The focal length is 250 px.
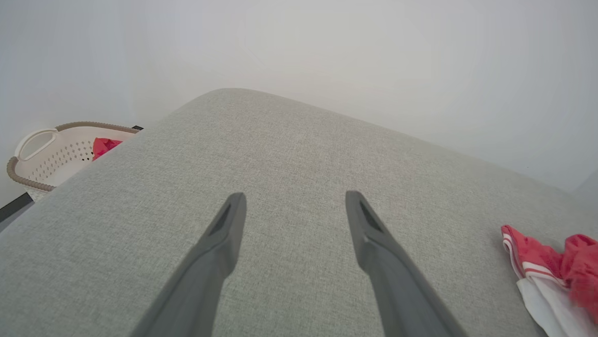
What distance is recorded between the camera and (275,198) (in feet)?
0.87

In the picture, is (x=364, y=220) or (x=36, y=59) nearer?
(x=364, y=220)

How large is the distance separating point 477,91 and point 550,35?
17.1cm

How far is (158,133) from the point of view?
0.34 m

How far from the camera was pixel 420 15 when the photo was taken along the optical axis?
1.783 feet

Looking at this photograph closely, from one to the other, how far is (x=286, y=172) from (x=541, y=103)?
26.97 inches

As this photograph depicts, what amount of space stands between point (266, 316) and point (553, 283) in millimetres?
271

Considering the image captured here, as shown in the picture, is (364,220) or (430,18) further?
(430,18)

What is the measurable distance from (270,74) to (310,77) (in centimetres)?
11.1

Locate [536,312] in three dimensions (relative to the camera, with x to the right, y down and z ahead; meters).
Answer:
(0.223, 0.135, 0.216)

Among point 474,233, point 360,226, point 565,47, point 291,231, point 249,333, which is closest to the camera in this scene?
point 360,226

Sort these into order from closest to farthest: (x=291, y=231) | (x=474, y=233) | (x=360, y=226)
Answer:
(x=360, y=226) < (x=291, y=231) < (x=474, y=233)

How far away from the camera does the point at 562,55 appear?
0.52 meters

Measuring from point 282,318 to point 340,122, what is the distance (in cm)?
35.1

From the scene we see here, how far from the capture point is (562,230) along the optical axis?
322mm

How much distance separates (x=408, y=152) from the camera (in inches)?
15.80

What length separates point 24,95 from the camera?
52.0 cm

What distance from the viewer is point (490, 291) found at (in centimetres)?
22.6

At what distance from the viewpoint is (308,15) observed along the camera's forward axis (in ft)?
1.95

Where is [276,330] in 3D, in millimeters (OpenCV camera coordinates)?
(-16, 117, 175)

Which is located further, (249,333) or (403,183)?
(403,183)

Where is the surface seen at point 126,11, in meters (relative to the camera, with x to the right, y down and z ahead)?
(-0.480, -0.437, 0.681)

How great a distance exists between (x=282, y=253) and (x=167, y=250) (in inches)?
3.76
